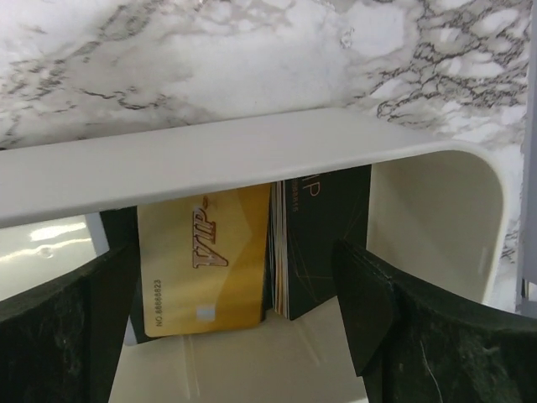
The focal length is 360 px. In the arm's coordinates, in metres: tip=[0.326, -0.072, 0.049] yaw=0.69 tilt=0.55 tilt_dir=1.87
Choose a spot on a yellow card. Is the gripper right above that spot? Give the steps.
Yellow card: pixel (204, 230)
Spot straight below the gripper: (231, 237)
Offset right in the image ≈ -0.012 m
Offset up in the image ≈ 0.005 m
Image right, in the arm's axes = (cos(yaw), sin(yaw)) = (cos(0.69), sin(0.69)) = (0.771, 0.637)
Image up, in the arm's axes = (-sin(yaw), cos(yaw)) = (-0.637, 0.771)
Move = offset right · image right + offset up · image up = -0.012 · (0.771, 0.637) + 0.005 · (-0.637, 0.771) = (-0.012, -0.004) m
New position = tip + move = (0.326, -0.072) + (-0.012, -0.004) = (0.314, -0.076) m
Distance to move = √((-0.012)² + (-0.004)²) = 0.013 m
Lined up (within 0.02 m)? 0.013 < 0.02, so yes
